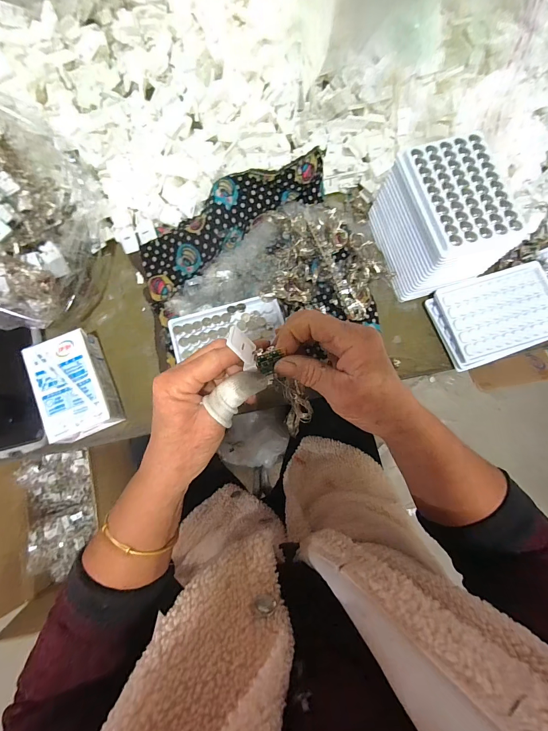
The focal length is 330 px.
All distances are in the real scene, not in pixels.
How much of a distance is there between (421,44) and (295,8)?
7.51 inches

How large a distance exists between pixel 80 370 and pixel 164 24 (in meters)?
0.475

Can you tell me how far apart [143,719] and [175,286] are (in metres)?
0.362

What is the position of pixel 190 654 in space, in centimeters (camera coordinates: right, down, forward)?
(-5.5, 18.9, 21.4)

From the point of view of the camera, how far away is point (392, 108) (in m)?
0.406

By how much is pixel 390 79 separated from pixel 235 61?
207 millimetres

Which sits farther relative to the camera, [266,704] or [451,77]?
[451,77]

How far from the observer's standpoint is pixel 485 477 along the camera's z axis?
0.913 feet

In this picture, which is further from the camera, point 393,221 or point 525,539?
point 393,221

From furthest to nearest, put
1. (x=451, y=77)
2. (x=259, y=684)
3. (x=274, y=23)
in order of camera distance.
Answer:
(x=274, y=23), (x=451, y=77), (x=259, y=684)

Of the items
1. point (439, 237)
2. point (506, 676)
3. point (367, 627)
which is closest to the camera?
point (506, 676)

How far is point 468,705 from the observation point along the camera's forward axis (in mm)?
147

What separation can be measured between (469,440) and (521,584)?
1003 mm

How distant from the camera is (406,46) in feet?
1.218

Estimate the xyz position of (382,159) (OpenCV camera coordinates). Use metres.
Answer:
(0.135, -0.257, 0.407)

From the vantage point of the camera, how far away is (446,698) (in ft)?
0.496

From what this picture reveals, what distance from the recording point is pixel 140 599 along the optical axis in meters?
0.270

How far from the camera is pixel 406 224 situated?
14.33 inches

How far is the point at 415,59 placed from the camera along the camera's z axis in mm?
378

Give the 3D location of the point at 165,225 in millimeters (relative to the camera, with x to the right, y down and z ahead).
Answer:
(-134, -172, 403)

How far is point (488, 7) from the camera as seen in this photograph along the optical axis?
0.374m

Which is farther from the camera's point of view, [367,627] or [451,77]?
[451,77]

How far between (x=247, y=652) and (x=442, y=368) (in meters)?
0.338
